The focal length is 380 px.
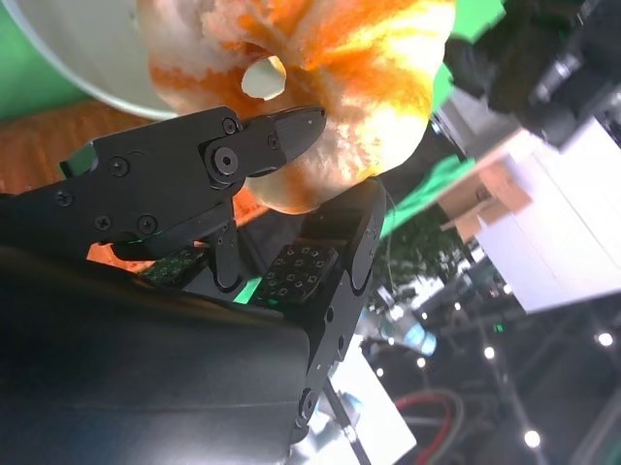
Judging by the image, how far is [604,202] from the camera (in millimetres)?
1941

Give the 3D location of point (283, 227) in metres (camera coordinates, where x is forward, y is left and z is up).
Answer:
(0.960, 0.079, 0.011)

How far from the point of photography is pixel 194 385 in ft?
0.210

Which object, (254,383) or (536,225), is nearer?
(254,383)

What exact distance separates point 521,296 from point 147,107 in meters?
2.944

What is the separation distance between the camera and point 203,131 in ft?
0.288

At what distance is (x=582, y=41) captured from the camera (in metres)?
0.218

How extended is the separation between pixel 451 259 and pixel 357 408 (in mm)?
3379

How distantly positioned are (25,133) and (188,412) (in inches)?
10.88

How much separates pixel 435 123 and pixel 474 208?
1164 mm

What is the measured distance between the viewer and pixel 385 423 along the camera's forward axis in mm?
1965

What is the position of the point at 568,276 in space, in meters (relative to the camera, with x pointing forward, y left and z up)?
(2.287, -1.551, -0.277)

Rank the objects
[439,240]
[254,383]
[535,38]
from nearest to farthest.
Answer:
1. [254,383]
2. [535,38]
3. [439,240]

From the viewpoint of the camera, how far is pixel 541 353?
442.6cm

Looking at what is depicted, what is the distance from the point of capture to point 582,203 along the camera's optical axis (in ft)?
6.651

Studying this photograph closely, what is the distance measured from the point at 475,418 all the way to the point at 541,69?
502.5cm

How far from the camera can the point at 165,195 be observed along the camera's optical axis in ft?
0.273

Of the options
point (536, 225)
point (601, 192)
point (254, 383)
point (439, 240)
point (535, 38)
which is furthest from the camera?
point (439, 240)

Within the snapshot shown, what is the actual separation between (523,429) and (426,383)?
1.580 m

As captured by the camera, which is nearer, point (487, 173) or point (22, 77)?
point (22, 77)

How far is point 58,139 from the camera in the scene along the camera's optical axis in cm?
25.5

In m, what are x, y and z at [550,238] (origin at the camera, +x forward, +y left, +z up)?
(2.258, -1.424, -0.044)

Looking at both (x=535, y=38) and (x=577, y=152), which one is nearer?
(x=535, y=38)
